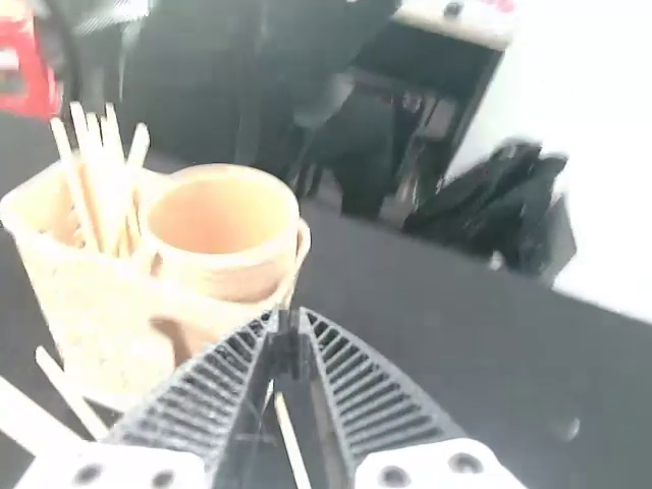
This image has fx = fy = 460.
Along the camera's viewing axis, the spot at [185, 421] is 8.6 cm out.
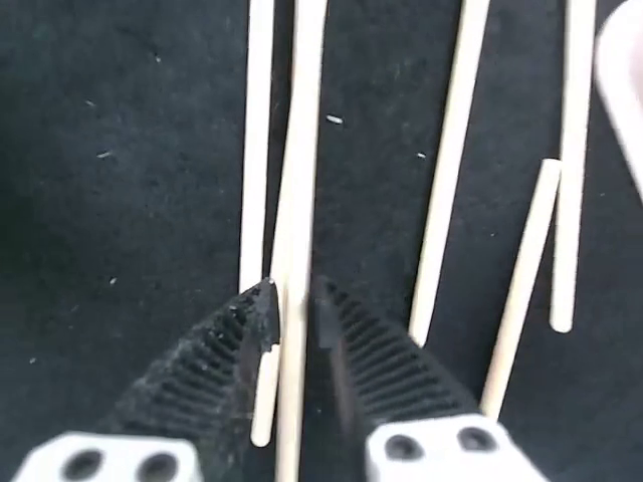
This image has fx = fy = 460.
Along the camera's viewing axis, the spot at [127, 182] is 11.9 cm out.
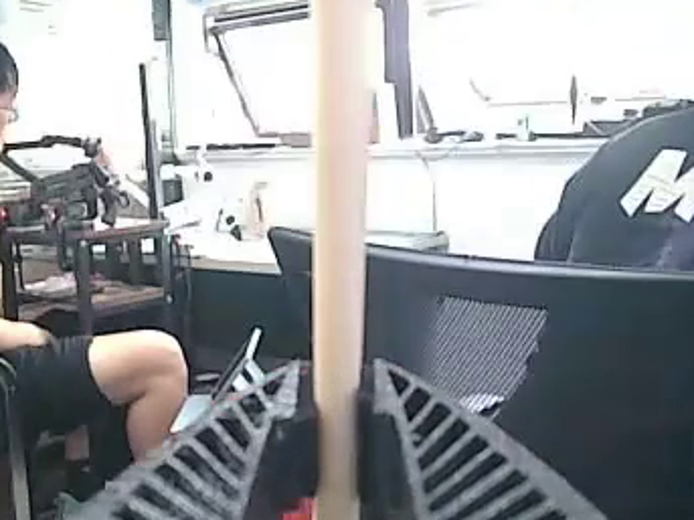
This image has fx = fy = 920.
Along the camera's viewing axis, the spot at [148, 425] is 175.6 cm out.
